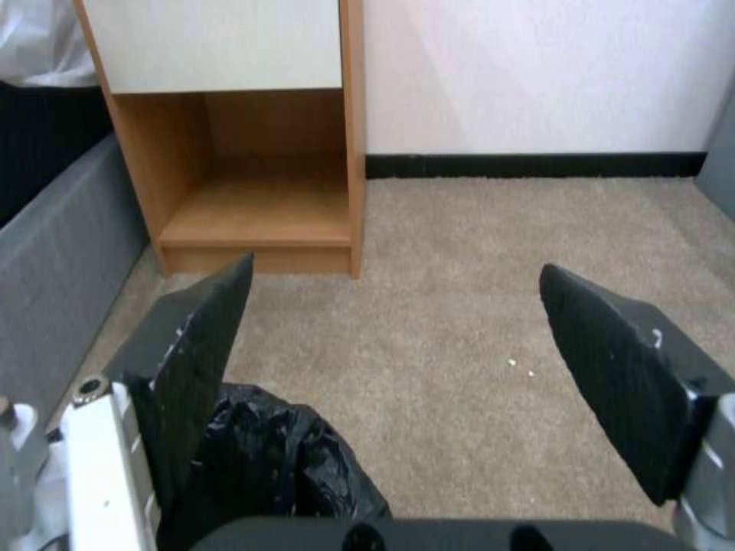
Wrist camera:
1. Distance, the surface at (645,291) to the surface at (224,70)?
About 77.7 centimeters, straight-line.
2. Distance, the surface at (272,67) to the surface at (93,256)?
About 40.2 centimeters, straight-line.
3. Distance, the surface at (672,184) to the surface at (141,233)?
About 125.2 centimeters, straight-line.
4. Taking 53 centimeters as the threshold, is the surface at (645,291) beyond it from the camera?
yep
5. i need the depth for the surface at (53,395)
I'd estimate 54.4 centimeters.
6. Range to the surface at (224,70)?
55.2 centimeters or so.
